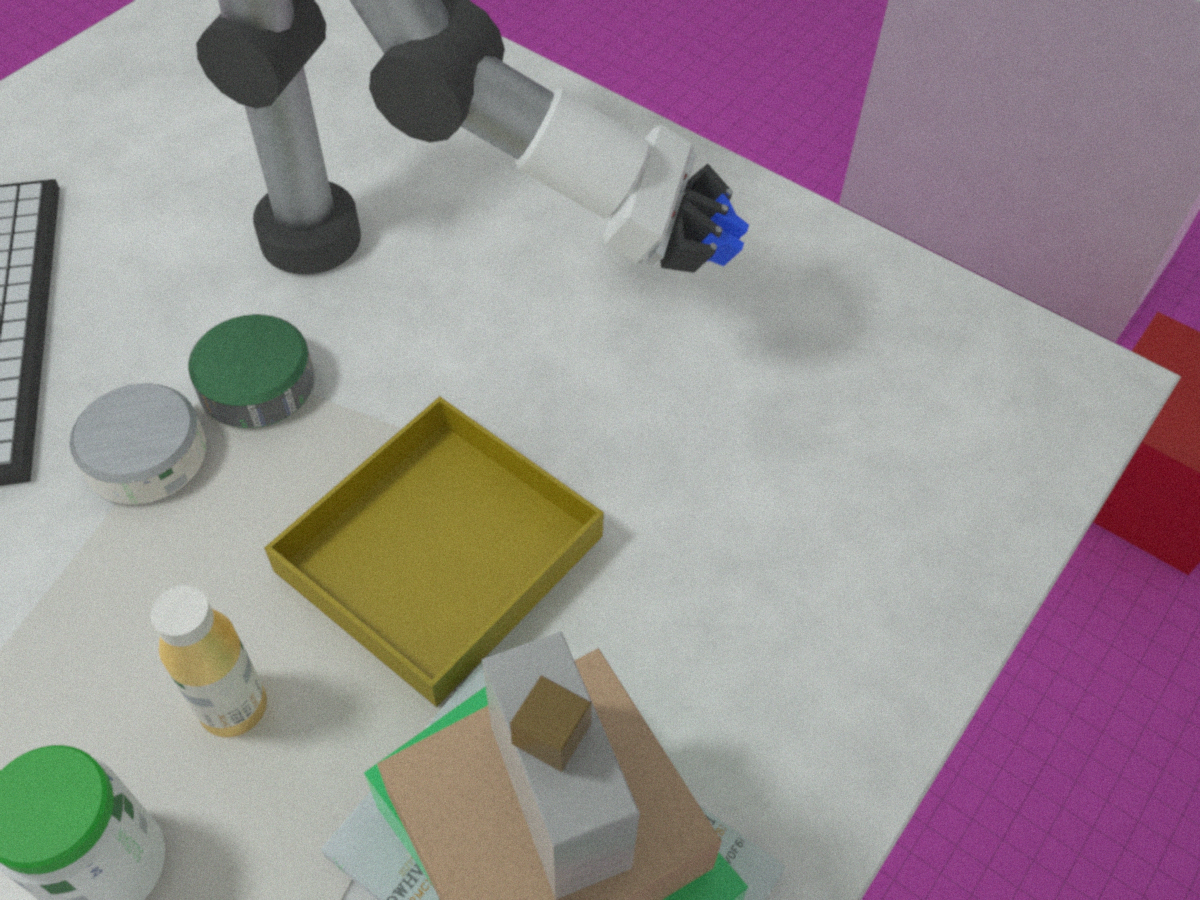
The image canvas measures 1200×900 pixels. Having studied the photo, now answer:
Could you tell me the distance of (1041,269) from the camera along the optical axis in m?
2.142

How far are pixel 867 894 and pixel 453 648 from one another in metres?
1.037

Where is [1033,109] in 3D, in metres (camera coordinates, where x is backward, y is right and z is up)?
(-1.941, 0.697, 0.547)

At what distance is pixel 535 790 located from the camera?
1.693 feet

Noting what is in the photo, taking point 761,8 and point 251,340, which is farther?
point 761,8

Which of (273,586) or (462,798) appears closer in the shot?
(462,798)

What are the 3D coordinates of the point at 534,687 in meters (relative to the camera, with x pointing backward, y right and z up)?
(-0.516, -0.028, -0.101)

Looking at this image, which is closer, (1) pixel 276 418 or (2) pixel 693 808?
(2) pixel 693 808

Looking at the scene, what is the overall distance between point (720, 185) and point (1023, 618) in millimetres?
351

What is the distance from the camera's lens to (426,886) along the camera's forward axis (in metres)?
0.674

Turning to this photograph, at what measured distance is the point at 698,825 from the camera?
23.24 inches

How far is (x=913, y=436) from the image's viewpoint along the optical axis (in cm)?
88.2

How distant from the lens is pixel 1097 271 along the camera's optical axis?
2071mm

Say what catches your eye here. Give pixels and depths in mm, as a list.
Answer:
- block (551,723): 507 mm
- box (576,799): 514 mm

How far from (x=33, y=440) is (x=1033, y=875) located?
135.8 centimetres

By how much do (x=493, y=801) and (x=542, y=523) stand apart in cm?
26.2

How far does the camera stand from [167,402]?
84.0 cm

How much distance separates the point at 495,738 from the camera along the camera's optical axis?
0.613 m
